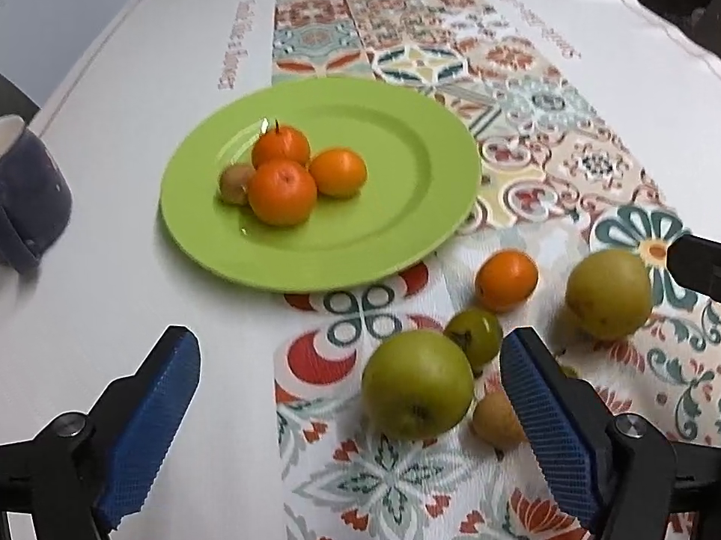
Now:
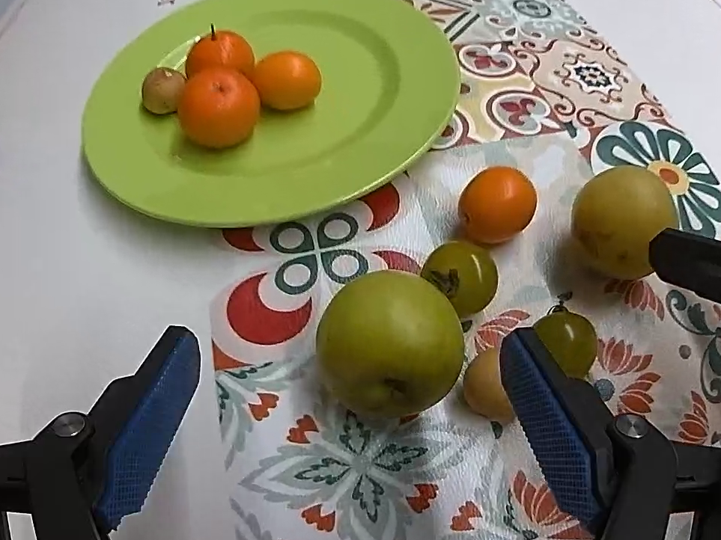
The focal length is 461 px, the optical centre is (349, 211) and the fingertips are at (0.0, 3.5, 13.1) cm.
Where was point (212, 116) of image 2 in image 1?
[278, 201]
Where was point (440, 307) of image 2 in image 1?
[456, 356]
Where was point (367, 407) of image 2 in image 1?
[397, 431]
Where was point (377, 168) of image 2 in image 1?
[411, 247]
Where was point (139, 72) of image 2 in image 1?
[211, 155]
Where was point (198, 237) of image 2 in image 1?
[263, 298]
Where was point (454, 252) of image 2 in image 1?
[469, 316]
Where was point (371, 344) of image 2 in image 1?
[401, 380]
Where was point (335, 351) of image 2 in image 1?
[373, 386]
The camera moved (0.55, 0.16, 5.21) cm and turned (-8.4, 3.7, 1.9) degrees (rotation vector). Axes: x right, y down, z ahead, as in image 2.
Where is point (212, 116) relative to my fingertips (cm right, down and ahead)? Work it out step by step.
Match in image 1: (278, 201)
Lens distortion: too large to triangulate
Depth by eye ≈ 20.9 cm
Right of the camera ≈ -6.5 cm
Down from the camera ≈ -4.5 cm
From the fingertips = (right, down, depth) - fingertips = (-6.5, -4.5, 20.9) - (0.0, 3.5, 13.1) = (-6.5, -8.0, 7.8) cm
Between the fingers? no
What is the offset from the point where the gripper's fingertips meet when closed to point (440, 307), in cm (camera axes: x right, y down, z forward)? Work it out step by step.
Match in image 1: (456, 356)
Lens distortion: too large to triangulate
Depth by eye ≈ 13.9 cm
Right of the camera = (x - centre x) × depth / focal length = (440 - 349) × 13.9 / 461 = 2.7 cm
Down from the camera = (y - centre y) × depth / focal length = (307 - 211) × 13.9 / 461 = 2.9 cm
From the fingertips = (right, down, depth) - fingertips = (2.7, 2.9, 13.9) - (0.0, 3.5, 13.1) = (2.7, -0.6, 0.8) cm
Between the fingers? maybe
